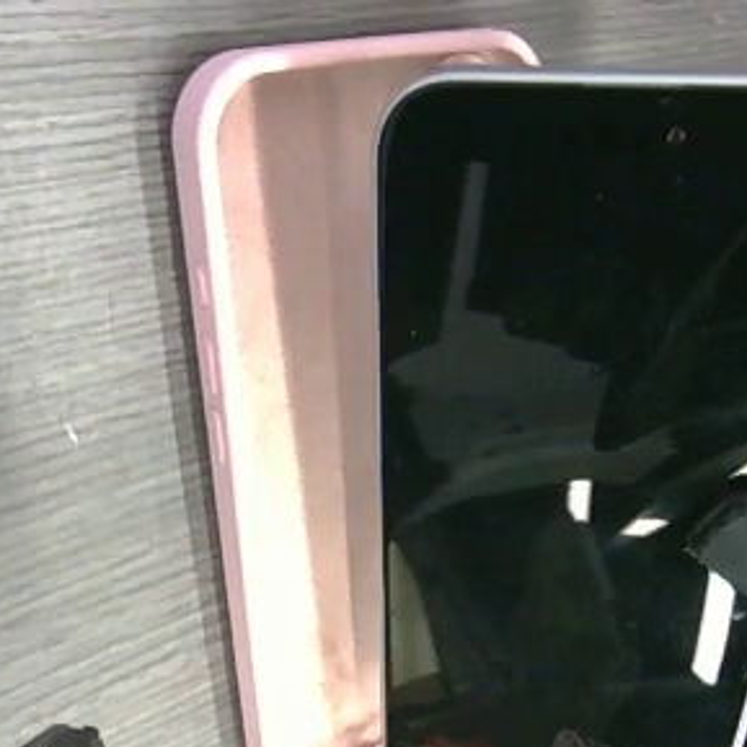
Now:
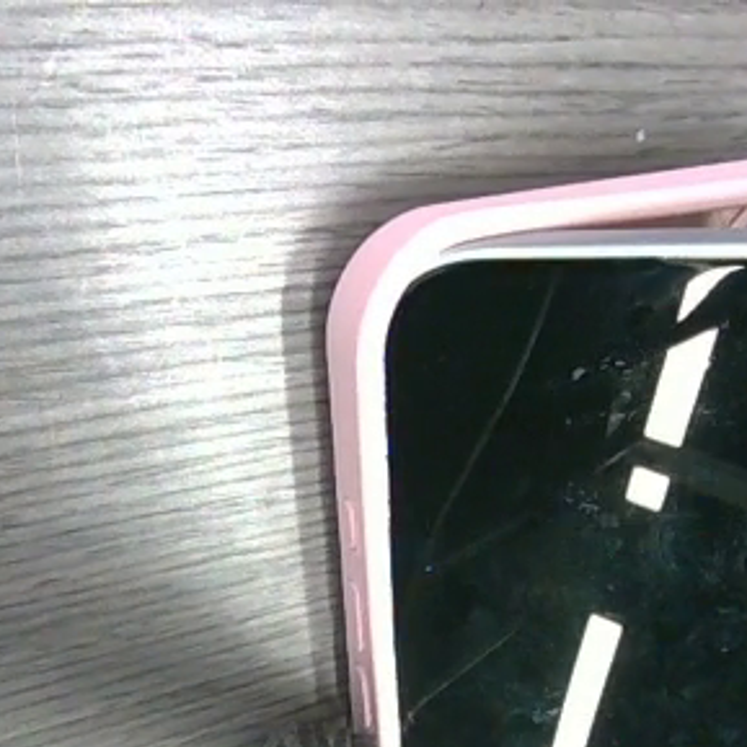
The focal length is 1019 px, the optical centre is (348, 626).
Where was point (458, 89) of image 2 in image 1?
out of view
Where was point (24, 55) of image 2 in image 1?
out of view
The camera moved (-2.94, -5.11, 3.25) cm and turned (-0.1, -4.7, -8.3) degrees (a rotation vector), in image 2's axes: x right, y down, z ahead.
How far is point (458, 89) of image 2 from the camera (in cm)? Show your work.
Match in image 1: out of view, so can't triangulate
Estimated depth ≈ 11.3 cm
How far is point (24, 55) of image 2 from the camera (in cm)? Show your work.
Match in image 1: out of view, so can't triangulate
Estimated depth ≈ 9.0 cm
